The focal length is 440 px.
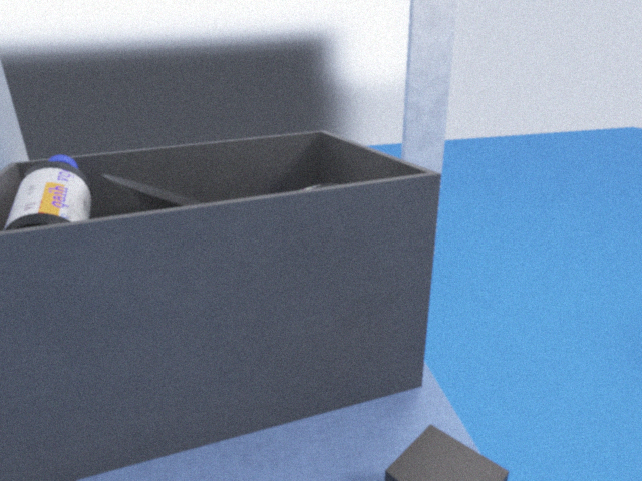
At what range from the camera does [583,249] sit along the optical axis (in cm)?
231.9

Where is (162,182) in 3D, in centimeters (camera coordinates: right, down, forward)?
(-19.8, -7.2, 52.7)

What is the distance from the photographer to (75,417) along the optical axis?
32.4 centimetres

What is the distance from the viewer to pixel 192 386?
0.35 metres

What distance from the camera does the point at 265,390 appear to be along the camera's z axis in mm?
382

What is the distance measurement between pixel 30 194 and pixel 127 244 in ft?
0.40

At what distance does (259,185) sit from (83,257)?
0.31m

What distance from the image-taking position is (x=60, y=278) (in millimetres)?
283

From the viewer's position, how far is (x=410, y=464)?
11.85 inches

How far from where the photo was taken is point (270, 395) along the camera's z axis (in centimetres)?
38.6

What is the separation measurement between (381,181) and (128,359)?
0.787 ft

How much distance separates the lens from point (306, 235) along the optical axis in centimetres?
34.0

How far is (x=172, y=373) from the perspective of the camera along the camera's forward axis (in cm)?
34.1

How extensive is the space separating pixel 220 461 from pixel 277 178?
0.35m

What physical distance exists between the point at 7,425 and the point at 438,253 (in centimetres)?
216.4

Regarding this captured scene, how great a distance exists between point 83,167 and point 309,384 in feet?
1.17

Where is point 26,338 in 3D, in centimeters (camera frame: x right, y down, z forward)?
(-20.6, 6.9, 28.9)

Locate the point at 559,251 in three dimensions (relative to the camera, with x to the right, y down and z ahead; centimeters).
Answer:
(118.9, 5.2, 230.1)
